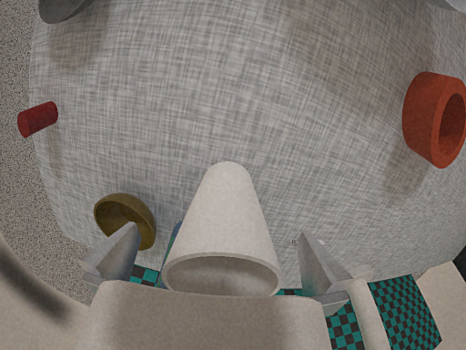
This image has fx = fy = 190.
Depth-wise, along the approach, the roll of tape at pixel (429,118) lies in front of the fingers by 5 cm.
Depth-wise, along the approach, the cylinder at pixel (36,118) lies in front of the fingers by 5 cm.
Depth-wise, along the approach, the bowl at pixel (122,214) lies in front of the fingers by 8 cm.
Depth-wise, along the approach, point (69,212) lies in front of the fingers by 8 cm.
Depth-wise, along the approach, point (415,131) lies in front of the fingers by 6 cm.
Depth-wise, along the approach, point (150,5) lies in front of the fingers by 8 cm.
